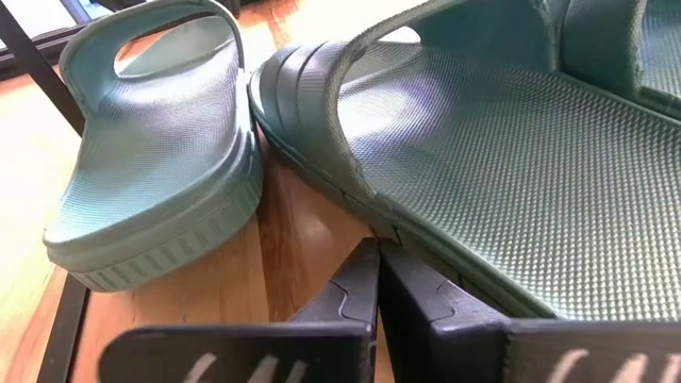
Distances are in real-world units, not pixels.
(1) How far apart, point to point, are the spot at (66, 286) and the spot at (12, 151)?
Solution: 0.182m
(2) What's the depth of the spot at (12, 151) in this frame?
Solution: 0.255m
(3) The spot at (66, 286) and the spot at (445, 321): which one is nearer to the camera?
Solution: the spot at (445, 321)
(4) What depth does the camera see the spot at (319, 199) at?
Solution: 0.148m
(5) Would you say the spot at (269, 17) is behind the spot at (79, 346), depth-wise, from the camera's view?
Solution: yes
